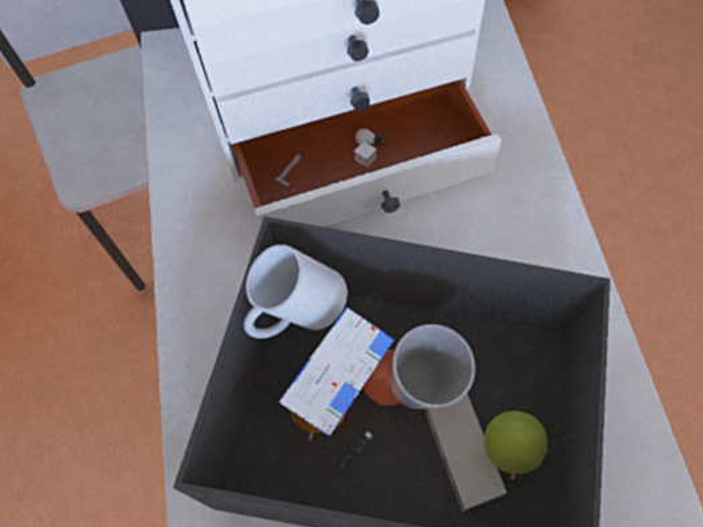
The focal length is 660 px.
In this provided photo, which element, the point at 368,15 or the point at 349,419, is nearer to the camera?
the point at 368,15

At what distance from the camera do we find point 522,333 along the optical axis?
2.836 ft

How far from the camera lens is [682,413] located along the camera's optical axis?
5.684ft

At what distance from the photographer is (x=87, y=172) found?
5.268 feet

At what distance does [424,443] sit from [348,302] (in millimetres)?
213

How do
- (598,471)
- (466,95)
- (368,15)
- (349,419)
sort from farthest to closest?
(466,95) > (349,419) > (368,15) > (598,471)

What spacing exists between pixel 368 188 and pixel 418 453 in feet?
1.156

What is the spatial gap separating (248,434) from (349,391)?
192mm

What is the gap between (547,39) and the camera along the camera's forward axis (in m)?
2.377

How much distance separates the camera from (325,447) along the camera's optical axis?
811 mm

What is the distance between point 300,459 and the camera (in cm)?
80.6

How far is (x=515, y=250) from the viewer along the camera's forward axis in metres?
0.924

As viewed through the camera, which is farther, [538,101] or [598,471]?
[538,101]

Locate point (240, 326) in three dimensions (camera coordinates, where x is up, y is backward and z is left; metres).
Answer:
(-0.068, -0.735, 0.118)

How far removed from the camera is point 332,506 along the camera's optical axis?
780mm

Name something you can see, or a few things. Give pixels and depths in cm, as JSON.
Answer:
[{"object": "mug", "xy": [278, 282], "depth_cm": 76.7}, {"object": "box", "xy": [337, 371], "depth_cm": 69.9}, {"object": "cup", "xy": [432, 367], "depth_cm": 78.5}, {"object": "block", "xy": [465, 454], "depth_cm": 76.7}]

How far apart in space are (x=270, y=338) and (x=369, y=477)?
21.9 cm

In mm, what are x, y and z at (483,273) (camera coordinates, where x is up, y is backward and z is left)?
(-12, -759, -155)
